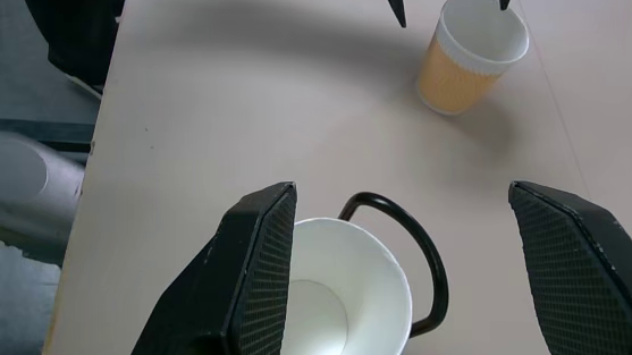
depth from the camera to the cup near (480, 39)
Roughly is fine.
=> 36 cm
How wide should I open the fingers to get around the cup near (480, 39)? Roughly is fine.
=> 6 cm
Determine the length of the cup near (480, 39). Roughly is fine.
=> 9 cm
